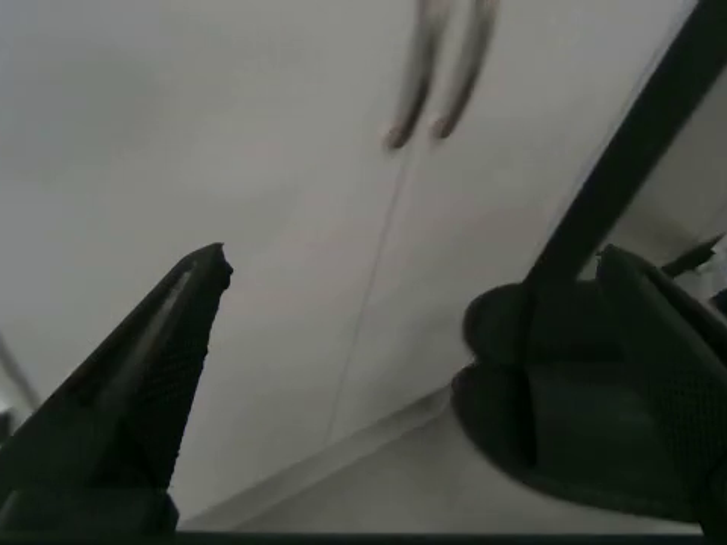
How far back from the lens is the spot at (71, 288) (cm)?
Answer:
27.2
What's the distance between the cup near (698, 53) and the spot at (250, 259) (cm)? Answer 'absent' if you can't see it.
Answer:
absent
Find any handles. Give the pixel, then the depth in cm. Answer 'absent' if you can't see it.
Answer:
(423, 73), 34.7 cm
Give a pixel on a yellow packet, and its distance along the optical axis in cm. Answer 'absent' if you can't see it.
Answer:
absent
